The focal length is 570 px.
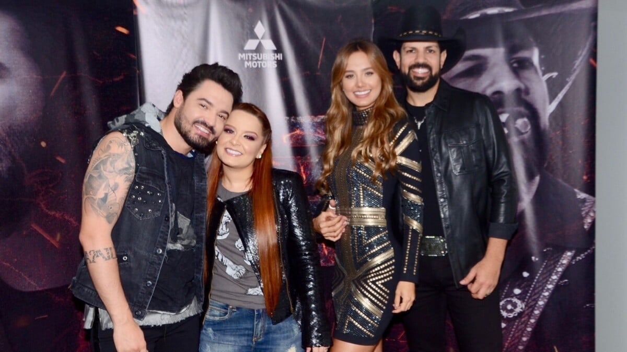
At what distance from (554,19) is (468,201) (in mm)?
1441

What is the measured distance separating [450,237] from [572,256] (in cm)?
122

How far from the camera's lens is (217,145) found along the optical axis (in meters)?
2.75

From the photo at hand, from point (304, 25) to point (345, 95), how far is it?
2.98 ft

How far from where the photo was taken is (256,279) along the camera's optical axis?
8.83 feet

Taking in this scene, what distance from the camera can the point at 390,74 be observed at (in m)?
2.99

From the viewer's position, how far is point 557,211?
12.2 ft

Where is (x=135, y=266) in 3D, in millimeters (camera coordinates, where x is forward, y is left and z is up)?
(2416, 751, -380)

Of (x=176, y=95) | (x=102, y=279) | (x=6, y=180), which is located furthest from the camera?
(x=6, y=180)

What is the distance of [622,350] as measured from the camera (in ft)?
12.2

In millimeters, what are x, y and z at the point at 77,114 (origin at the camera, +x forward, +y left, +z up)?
(3609, 1487, 386)

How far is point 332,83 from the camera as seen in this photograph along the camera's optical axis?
306 cm

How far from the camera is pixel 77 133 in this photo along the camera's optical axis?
362 cm

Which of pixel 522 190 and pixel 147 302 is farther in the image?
pixel 522 190

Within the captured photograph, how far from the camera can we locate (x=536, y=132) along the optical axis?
12.1ft

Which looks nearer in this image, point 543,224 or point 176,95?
point 176,95

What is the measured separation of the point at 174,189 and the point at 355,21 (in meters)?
1.82

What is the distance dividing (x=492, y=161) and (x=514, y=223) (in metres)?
0.35

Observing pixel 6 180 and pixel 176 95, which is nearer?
pixel 176 95

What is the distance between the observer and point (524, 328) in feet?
12.5

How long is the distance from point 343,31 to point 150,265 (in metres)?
2.05

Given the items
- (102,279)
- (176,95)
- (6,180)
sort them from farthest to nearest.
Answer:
1. (6,180)
2. (176,95)
3. (102,279)

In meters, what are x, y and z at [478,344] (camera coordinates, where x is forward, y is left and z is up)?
(3.01, -0.86, -0.88)
